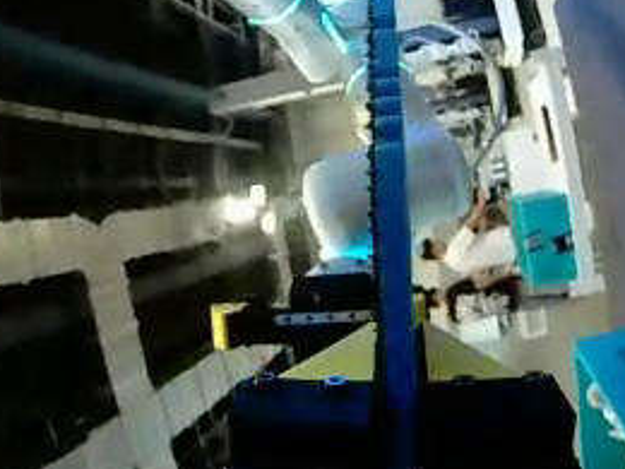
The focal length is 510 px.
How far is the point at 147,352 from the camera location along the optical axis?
5.200m

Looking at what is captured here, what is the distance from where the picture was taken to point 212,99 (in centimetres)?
636.8

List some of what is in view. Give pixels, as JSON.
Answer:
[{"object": "insole", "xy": [388, 263]}]

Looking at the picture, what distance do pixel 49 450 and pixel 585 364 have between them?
4668mm

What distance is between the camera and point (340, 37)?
28.75 inches

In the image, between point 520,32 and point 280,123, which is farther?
point 280,123

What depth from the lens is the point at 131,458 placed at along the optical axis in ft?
15.594

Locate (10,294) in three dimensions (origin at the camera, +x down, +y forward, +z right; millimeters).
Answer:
(628, 3781, -2574)

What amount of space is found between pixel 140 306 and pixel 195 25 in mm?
3483

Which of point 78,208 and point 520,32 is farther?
point 78,208

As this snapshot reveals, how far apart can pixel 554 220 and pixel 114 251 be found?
4.388m

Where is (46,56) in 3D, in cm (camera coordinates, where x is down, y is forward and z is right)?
(-147.4, 405.1, -252.7)

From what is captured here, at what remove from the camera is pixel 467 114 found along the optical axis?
548.8cm

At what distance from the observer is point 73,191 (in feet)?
14.550

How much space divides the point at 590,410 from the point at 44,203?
448.3 cm

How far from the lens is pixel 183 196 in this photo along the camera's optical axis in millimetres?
5874

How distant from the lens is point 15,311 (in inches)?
149.99

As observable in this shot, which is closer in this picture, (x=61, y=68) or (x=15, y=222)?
(x=15, y=222)
